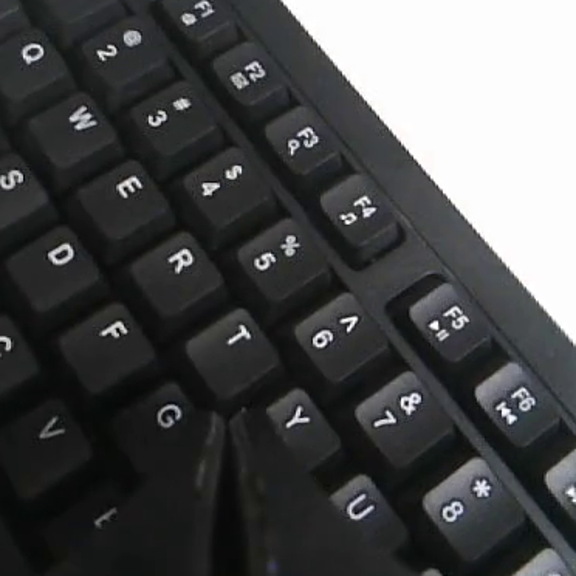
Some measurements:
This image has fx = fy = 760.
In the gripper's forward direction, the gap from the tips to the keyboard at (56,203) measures five centimetres.
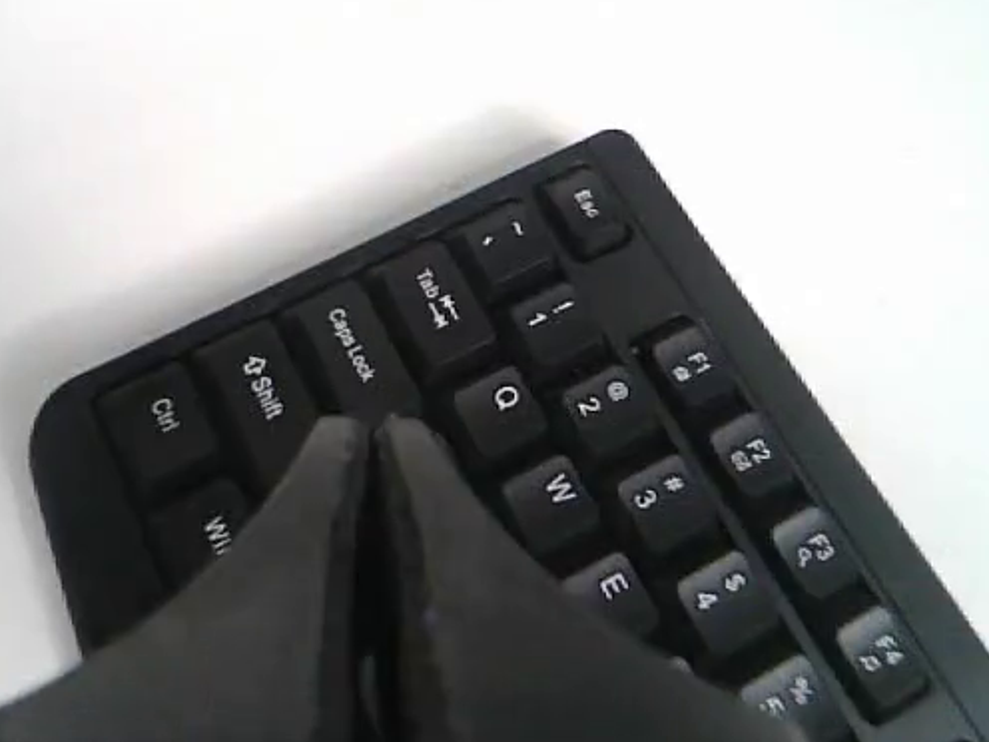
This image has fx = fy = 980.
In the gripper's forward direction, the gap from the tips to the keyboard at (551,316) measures eight centimetres.
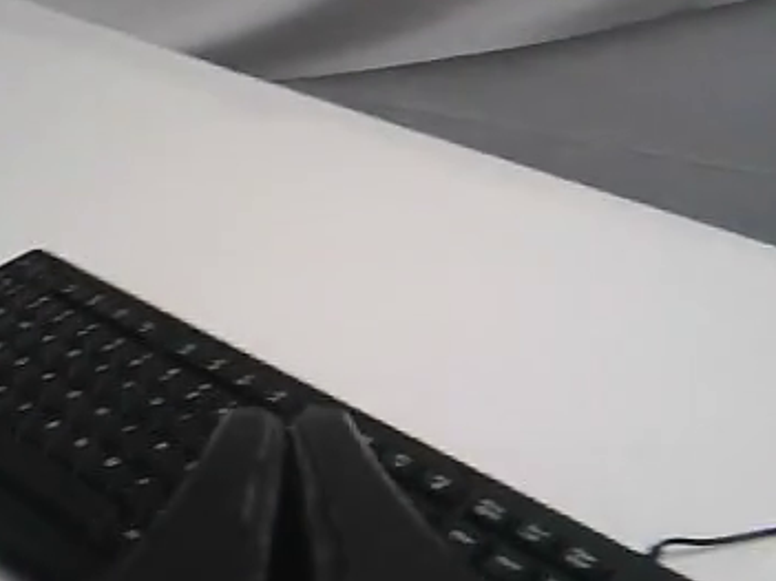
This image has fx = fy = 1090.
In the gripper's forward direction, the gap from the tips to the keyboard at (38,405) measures thirty-three centimetres.
